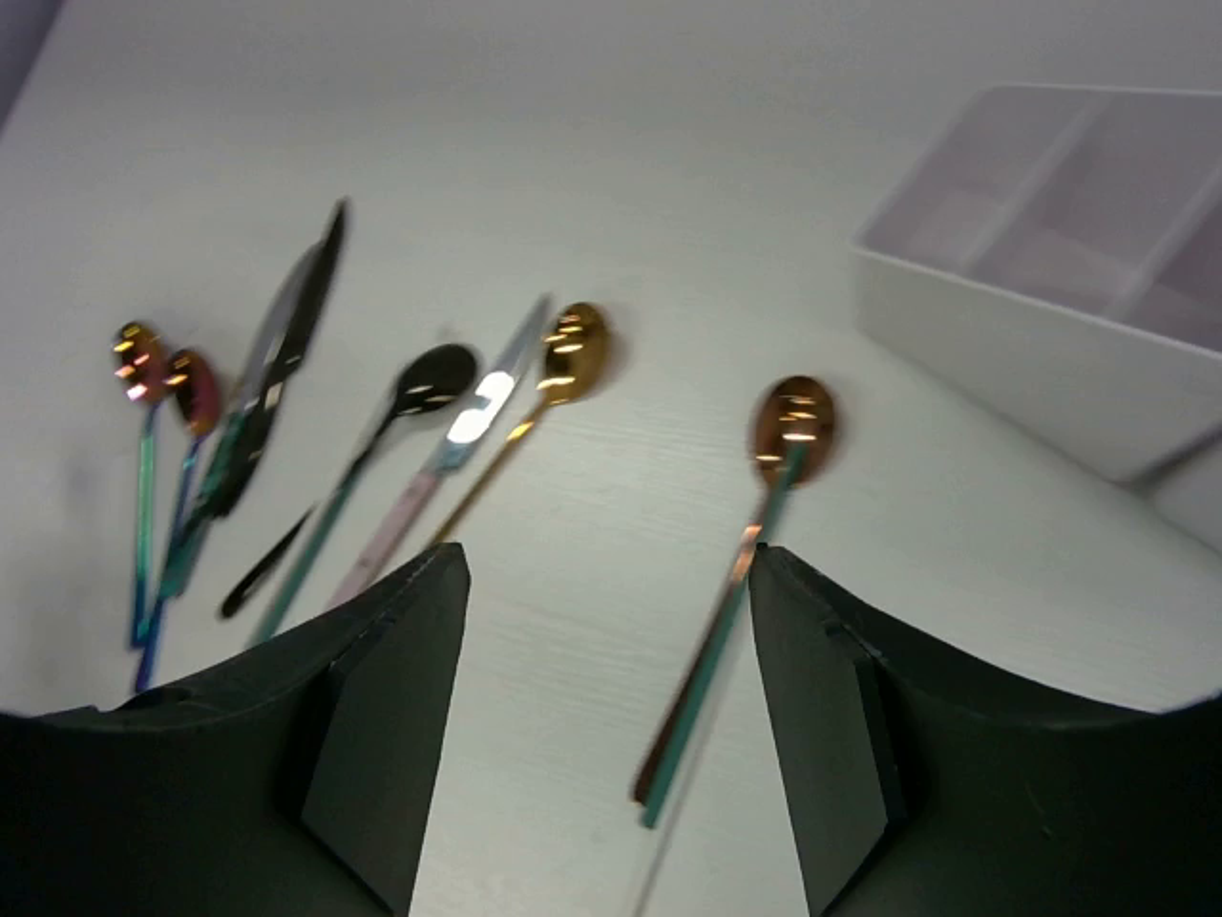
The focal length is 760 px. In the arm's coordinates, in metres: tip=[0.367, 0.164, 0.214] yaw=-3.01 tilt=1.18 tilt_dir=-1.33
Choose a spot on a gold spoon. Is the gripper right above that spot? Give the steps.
Gold spoon: at (579, 342)
Where the gripper would land: (735, 638)
Offset right in the image ≈ -0.072 m
Offset up in the image ≈ 0.153 m
Image right, in the arm's axes = (cos(yaw), sin(yaw)) = (cos(-3.01), sin(-3.01)) = (-0.991, -0.131)
Image up, in the arm's axes = (-sin(yaw), cos(yaw)) = (0.131, -0.991)
Move = offset right * image right + offset up * image up = -0.072 * (-0.991, -0.131) + 0.153 * (0.131, -0.991) = (0.091, -0.142) m
Target = tip + move = (0.367, 0.164) + (0.091, -0.142) = (0.458, 0.022) m
Length of the move = sqrt(0.091^2 + (-0.142)^2) = 0.169 m
Lined up (within 0.02 m)? 0.169 >= 0.02, so no
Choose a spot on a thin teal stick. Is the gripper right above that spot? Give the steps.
Thin teal stick: at (795, 453)
Where the gripper would land: (735, 638)
Offset right in the image ≈ 0.033 m
Offset up in the image ≈ 0.084 m
Image right, in the arm's axes = (cos(yaw), sin(yaw)) = (cos(-3.01), sin(-3.01)) = (-0.991, -0.131)
Image up, in the arm's axes = (-sin(yaw), cos(yaw)) = (0.131, -0.991)
Move = offset right * image right + offset up * image up = 0.033 * (-0.991, -0.131) + 0.084 * (0.131, -0.991) = (-0.022, -0.088) m
Target = tip + move = (0.367, 0.164) + (-0.022, -0.088) = (0.345, 0.076) m
Length of the move = sqrt((-0.022)^2 + (-0.088)^2) = 0.091 m
Lined up (within 0.02 m)? 0.091 >= 0.02, so no
